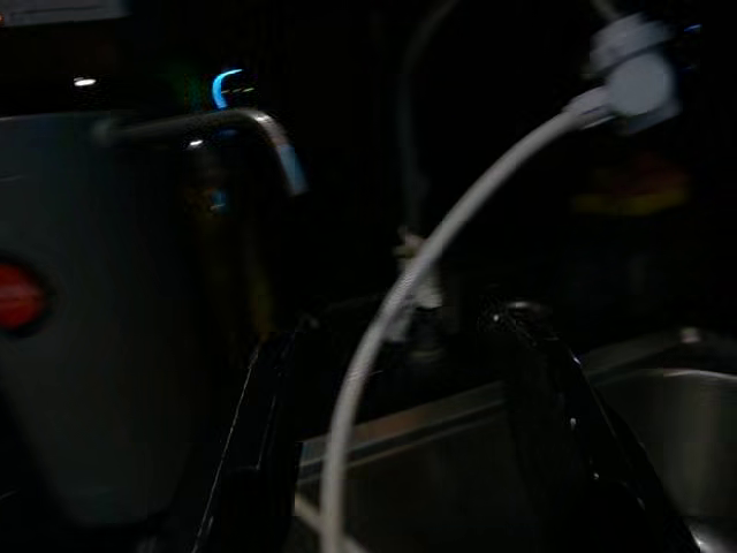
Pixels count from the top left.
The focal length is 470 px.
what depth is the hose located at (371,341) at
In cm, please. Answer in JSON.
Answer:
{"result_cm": 28.2}
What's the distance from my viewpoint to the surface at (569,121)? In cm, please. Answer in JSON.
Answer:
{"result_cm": 26.3}
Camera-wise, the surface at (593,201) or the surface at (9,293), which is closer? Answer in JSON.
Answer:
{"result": "surface at (9,293)"}
